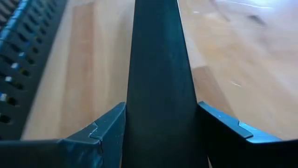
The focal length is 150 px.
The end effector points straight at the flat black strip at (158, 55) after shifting 4mm left and 36mm up.
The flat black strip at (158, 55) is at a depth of 110mm.
